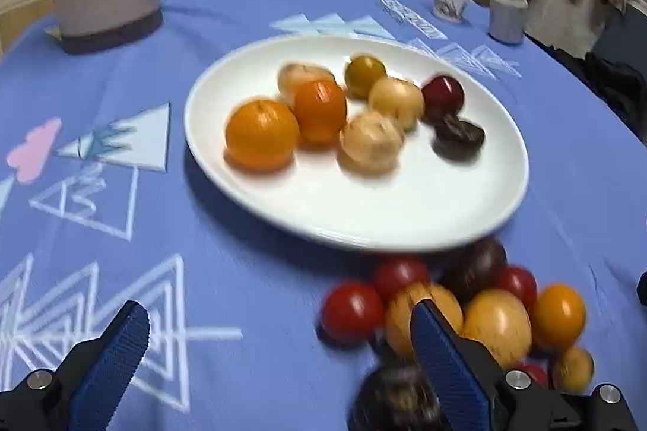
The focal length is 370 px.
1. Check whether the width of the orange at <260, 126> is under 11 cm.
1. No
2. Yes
2
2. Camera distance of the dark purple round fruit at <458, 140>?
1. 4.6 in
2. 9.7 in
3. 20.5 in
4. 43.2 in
2
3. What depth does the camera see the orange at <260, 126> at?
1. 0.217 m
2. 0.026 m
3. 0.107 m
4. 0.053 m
1
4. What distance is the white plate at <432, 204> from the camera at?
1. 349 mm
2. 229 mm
2
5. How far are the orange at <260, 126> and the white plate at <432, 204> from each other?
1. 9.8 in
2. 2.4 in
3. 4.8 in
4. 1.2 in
3
